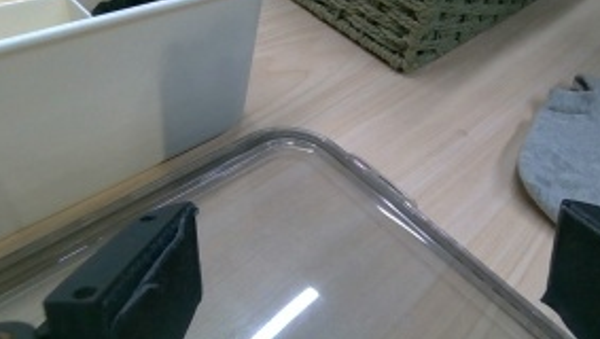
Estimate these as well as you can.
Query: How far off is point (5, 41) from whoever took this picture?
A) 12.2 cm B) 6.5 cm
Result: A)
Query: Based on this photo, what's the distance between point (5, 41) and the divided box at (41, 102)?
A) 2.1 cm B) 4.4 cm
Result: A)
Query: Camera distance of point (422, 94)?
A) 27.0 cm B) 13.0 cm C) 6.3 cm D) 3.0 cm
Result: A)
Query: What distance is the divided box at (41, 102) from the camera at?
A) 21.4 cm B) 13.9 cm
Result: B)
